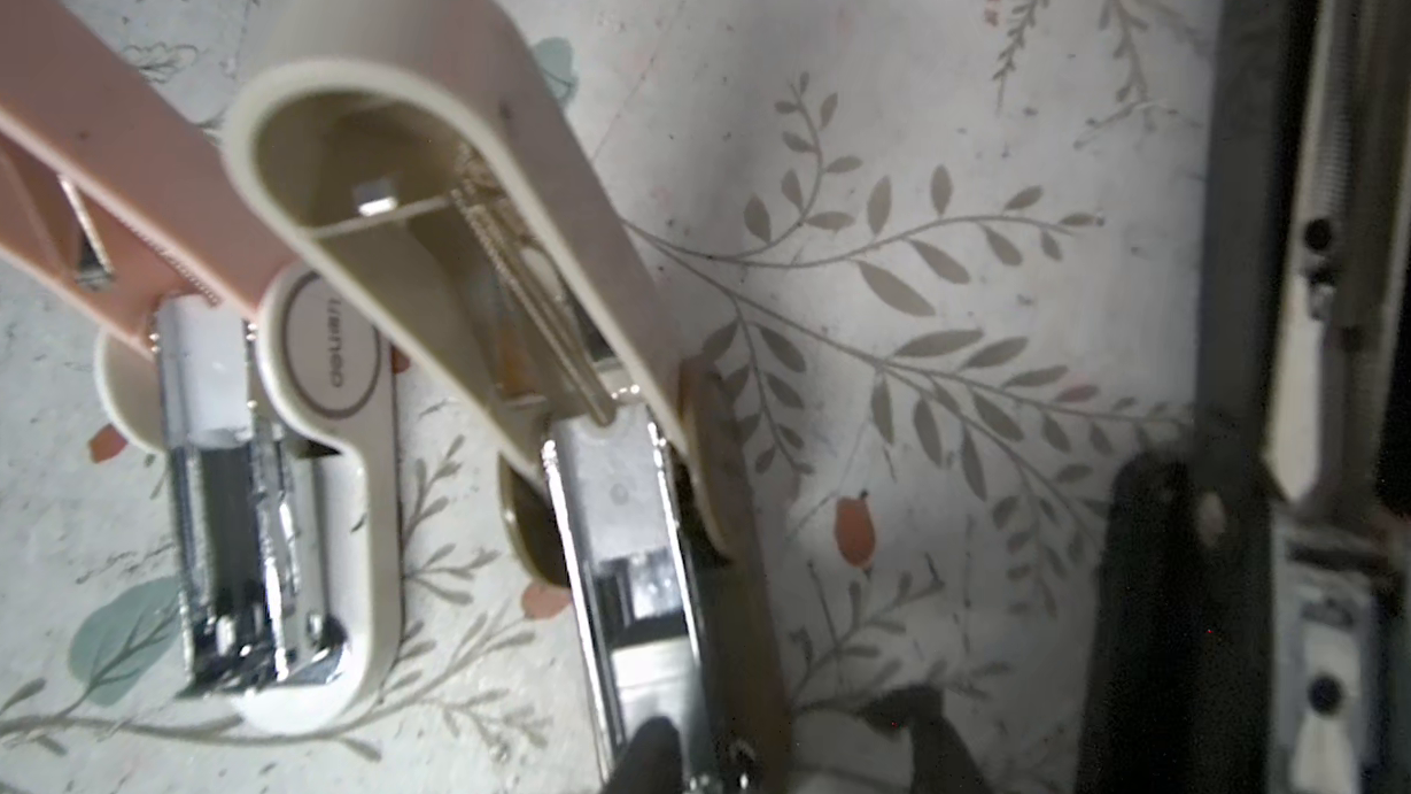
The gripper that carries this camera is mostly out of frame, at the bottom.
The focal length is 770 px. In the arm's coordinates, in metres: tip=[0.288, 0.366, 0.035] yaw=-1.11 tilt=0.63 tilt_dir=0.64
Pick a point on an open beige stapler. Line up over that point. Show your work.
Open beige stapler: pixel (643, 559)
Where the gripper would land: (806, 702)
Offset right in the picture ≈ -0.019 m
Offset up in the picture ≈ 0.022 m
Picture right, in the arm's axes = (cos(yaw), sin(yaw)) = (cos(-1.11), sin(-1.11)) = (0.445, -0.896)
Picture up, in the arm's axes = (-sin(yaw), cos(yaw)) = (0.896, 0.445)
Move = offset right × picture right + offset up × picture up = -0.019 × (0.445, -0.896) + 0.022 × (0.896, 0.445) = (0.011, 0.027) m
Target = tip + move = (0.288, 0.366) + (0.011, 0.027) = (0.299, 0.393) m
Length of the move = √(0.011² + 0.027²) = 0.029 m
Lined up before moving (within 0.02 m)? 0.029 ≥ 0.02, so no
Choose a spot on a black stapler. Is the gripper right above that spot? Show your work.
Black stapler: pixel (1334, 365)
Where the gripper would land: (806, 702)
Offset right in the picture ≈ 0.067 m
Offset up in the picture ≈ 0.044 m
Picture right, in the arm's axes = (cos(yaw), sin(yaw)) = (cos(-1.11), sin(-1.11)) = (0.445, -0.896)
Picture up, in the arm's axes = (-sin(yaw), cos(yaw)) = (0.896, 0.445)
Move = offset right × picture right + offset up × picture up = 0.067 × (0.445, -0.896) + 0.044 × (0.896, 0.445) = (0.069, -0.040) m
Target = tip + move = (0.288, 0.366) + (0.069, -0.040) = (0.357, 0.326) m
Length of the move = √(0.069² + (-0.040)²) = 0.080 m
Lined up (within 0.02 m)? 0.080 ≥ 0.02, so no
